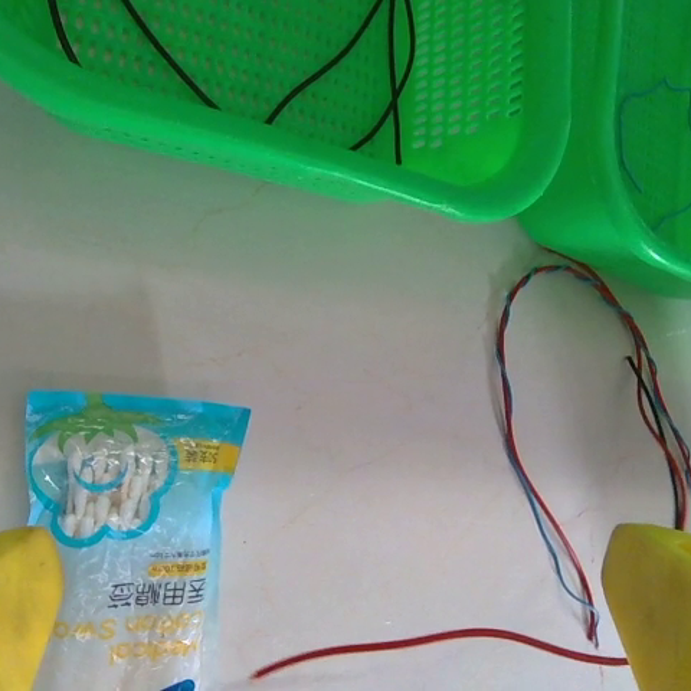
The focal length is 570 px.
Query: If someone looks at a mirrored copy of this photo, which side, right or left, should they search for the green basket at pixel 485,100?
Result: left
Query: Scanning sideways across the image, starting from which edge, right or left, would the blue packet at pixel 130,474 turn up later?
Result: right
